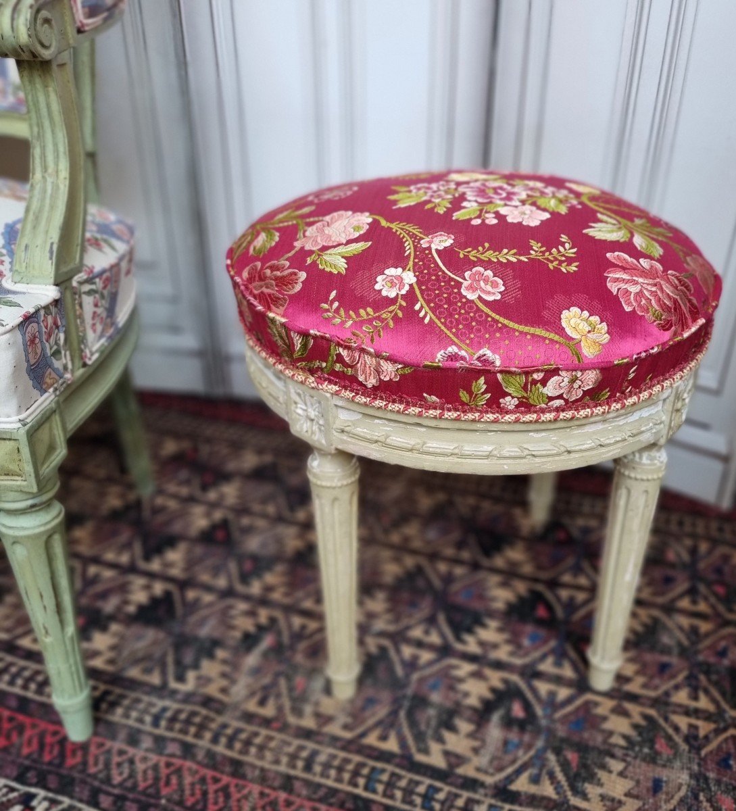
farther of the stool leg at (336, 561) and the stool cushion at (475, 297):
The stool leg.
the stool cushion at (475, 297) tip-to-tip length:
0.45 m.
